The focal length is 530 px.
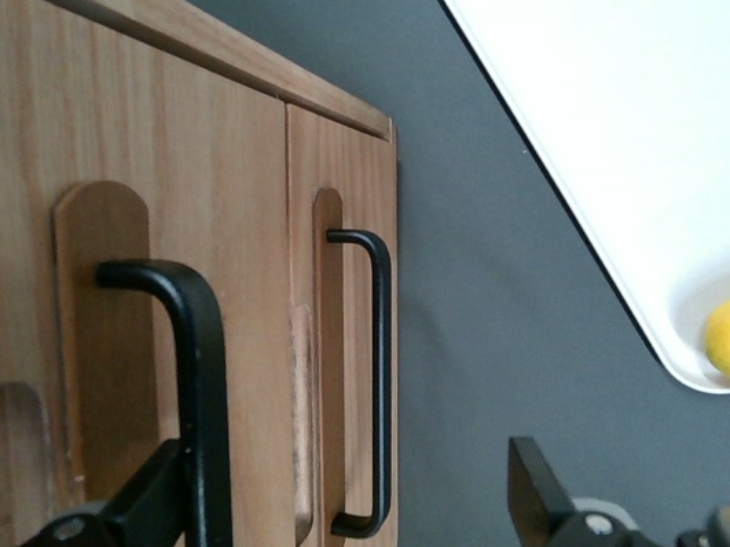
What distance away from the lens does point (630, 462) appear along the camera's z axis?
0.365 meters

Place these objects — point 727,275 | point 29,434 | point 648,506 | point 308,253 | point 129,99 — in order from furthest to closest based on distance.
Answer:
point 648,506
point 727,275
point 308,253
point 129,99
point 29,434

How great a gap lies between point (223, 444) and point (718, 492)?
0.356 metres

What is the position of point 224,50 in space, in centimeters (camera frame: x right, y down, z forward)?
(-5.2, -8.2, 19.4)

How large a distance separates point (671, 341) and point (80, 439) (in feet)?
1.124

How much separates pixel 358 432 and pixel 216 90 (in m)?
0.219

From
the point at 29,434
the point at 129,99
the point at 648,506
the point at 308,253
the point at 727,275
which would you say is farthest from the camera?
the point at 648,506

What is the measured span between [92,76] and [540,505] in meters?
0.151

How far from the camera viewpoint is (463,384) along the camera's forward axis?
1.323 ft

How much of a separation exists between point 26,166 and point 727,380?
0.385 metres

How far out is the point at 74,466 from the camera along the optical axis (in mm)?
138

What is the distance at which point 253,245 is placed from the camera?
8.68 inches

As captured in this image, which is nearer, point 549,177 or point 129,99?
point 129,99

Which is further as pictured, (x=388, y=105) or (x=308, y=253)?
(x=388, y=105)

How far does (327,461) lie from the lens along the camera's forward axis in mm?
290

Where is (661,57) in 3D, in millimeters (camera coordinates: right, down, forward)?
(187, -137, 323)

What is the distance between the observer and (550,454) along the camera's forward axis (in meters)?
0.385

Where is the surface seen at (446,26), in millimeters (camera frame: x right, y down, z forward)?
(58, -176, 371)

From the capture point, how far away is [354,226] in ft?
1.055

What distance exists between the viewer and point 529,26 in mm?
348

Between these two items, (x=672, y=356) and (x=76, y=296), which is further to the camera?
(x=672, y=356)

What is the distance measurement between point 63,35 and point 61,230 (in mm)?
49

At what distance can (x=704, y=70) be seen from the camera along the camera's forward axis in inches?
12.44
